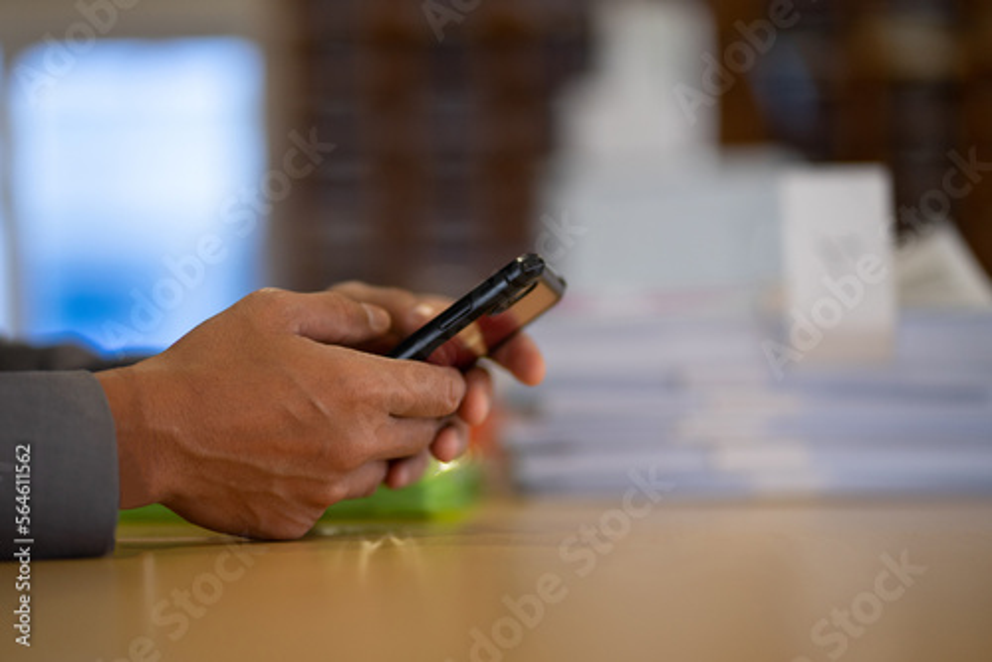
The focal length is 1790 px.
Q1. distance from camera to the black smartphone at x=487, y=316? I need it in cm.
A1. approx. 92.5 cm

